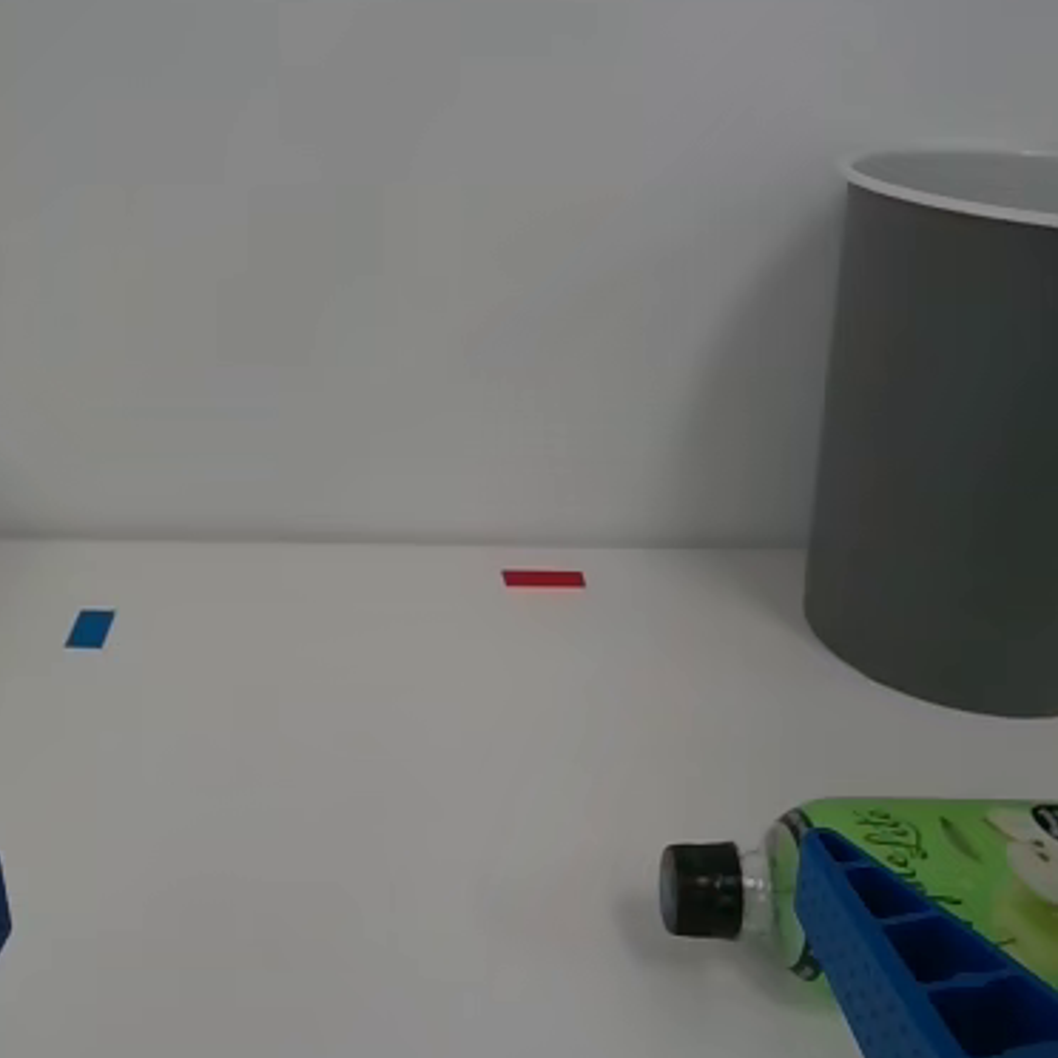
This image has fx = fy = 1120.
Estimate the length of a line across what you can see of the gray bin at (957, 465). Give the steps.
Actual size ≈ 27.8 cm
Edge pixels: (951, 152), (951, 703)
Size in pixels = 703 - 152 = 551 px
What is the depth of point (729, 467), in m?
0.648
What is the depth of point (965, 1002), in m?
0.113
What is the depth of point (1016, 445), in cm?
45.6
